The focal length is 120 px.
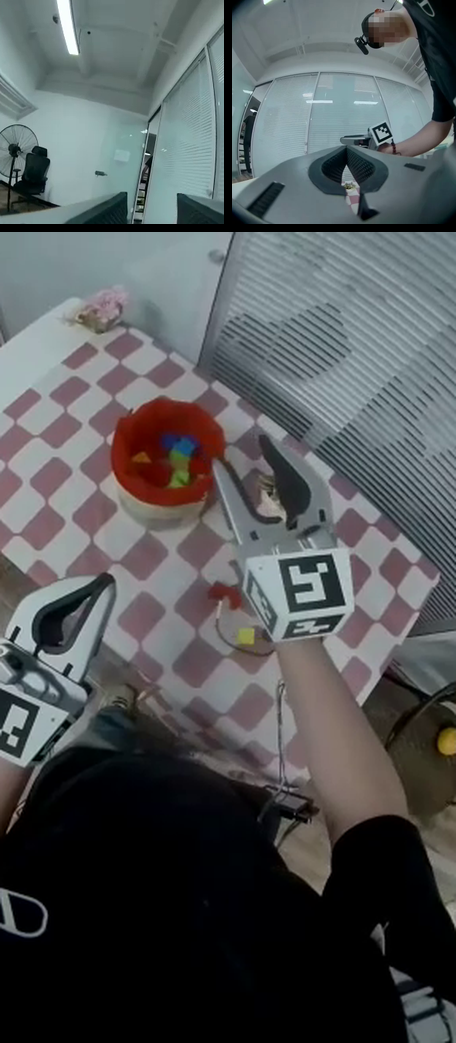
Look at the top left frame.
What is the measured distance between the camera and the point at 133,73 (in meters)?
3.050

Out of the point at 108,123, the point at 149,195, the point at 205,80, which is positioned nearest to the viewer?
the point at 205,80

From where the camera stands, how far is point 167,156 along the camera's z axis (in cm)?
105.7

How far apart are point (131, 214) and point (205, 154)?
2.253m

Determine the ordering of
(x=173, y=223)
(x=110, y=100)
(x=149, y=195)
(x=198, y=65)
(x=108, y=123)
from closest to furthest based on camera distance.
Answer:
(x=173, y=223), (x=198, y=65), (x=149, y=195), (x=108, y=123), (x=110, y=100)

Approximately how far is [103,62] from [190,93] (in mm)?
2493

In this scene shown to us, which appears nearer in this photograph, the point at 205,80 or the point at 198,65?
the point at 205,80

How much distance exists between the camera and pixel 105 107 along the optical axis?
110.47 inches

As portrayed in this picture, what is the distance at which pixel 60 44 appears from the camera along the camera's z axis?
9.055 ft

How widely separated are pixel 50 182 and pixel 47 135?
3.320 ft

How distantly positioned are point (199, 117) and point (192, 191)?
1.767 feet

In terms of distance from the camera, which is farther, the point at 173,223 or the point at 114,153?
the point at 114,153

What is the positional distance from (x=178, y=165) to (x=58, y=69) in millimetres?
3877

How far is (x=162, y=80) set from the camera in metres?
2.179

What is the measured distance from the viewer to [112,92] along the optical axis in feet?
10.004

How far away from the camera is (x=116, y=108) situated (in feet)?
9.089

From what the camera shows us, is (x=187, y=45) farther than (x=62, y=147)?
No

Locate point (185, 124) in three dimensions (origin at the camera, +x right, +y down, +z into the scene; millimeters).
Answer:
(640, 94, 889)

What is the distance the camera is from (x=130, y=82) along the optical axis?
124.97 inches

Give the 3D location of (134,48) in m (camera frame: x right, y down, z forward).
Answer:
(0.395, -1.371, 2.405)

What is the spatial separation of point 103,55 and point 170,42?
1.672 m

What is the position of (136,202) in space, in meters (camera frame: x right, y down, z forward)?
(0.384, 1.809, 1.881)

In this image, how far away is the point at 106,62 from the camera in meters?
2.985
